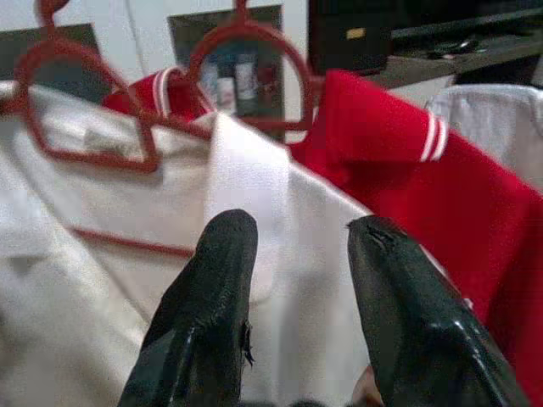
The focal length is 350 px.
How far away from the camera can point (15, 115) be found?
17.5cm

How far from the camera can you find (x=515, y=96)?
304mm

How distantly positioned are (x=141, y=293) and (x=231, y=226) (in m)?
0.14

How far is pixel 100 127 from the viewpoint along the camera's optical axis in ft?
0.57

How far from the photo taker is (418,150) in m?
0.17

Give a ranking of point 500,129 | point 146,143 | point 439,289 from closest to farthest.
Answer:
point 439,289 → point 146,143 → point 500,129

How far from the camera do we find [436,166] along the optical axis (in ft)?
0.63

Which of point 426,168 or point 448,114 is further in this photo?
point 448,114

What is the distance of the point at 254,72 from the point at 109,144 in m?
0.62

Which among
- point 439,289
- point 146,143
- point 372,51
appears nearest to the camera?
point 439,289

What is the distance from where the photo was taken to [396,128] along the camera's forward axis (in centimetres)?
16.9

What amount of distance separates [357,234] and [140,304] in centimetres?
16.0

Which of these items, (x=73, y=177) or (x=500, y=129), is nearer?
(x=73, y=177)

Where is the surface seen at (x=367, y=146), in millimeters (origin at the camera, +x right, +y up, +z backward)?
(48, 30, -175)

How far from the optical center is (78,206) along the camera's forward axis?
18.8 cm

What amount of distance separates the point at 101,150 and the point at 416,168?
169 mm

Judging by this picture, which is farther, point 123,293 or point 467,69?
point 467,69

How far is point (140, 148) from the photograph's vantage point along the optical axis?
6.83 inches

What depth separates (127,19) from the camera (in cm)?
54.9

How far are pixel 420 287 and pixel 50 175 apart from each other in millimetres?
190

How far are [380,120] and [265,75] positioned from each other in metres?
0.63

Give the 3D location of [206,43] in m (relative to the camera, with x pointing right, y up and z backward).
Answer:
(-0.038, 0.093, -0.196)

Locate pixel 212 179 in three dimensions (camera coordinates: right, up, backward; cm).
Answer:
(-2.5, 1.1, -14.0)
